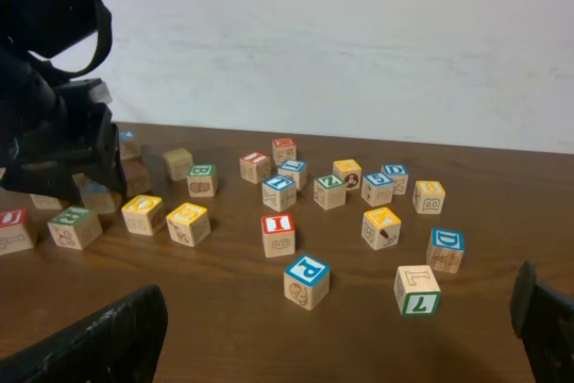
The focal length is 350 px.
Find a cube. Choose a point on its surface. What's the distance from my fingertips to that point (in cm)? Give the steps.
Where the fingertips would meet: pixel (335, 316), depth ≈ 9.5 cm
Cube: pixel (308, 272), depth ≈ 29.1 cm
Forward = object depth − fingertip depth = 29.1 − 9.5 = 19.6 cm
Right of the fingertips ≈ -2.3 cm
Down from the fingertips ≈ 3.5 cm
Straight-line distance = √(forward² + right² + down²) = √(19.6² + (-2.3)² + 3.5²) = 20.0 cm
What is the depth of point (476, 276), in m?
0.34
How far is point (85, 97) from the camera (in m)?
0.34
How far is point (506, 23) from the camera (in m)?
0.52
